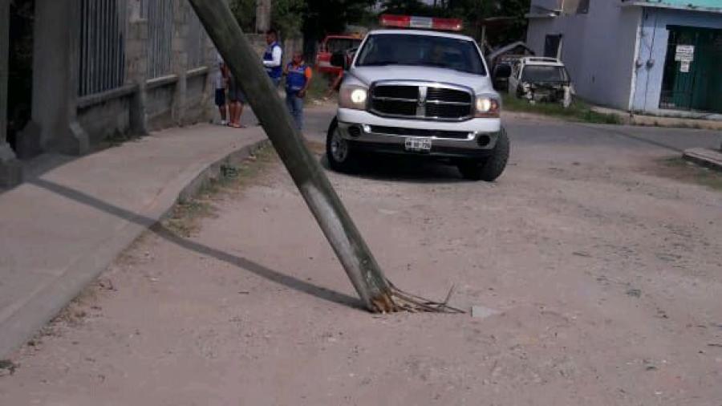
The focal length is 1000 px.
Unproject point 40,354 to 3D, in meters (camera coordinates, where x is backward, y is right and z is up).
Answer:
(-5.19, -1.66, -0.78)

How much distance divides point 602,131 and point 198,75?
1077 cm

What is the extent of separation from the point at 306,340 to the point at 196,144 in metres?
7.72

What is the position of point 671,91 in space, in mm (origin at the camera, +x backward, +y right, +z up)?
(-32375, 10042, 3624)

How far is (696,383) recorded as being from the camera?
544 cm

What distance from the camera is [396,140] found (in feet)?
39.4

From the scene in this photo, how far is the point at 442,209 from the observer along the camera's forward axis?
10.7 meters

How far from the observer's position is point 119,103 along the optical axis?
43.2 ft

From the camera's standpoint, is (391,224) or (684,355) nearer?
(684,355)

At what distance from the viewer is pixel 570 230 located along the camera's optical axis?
9.76 meters

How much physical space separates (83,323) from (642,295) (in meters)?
3.98

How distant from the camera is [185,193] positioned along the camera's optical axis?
9.42m

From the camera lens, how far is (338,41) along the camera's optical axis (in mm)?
35406

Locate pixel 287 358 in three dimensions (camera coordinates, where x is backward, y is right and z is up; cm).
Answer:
(-553, -41, -86)

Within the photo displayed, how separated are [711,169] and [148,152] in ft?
31.4

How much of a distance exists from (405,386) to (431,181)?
307 inches

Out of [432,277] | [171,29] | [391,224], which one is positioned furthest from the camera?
[171,29]

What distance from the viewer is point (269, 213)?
31.7ft

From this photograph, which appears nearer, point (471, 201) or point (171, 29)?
point (471, 201)

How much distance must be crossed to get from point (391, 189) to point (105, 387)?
727 cm

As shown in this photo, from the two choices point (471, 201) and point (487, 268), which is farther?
point (471, 201)

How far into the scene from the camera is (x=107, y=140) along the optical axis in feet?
41.0

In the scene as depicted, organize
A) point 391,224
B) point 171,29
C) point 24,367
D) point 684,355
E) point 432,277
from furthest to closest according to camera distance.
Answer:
point 171,29 > point 391,224 > point 432,277 > point 684,355 > point 24,367
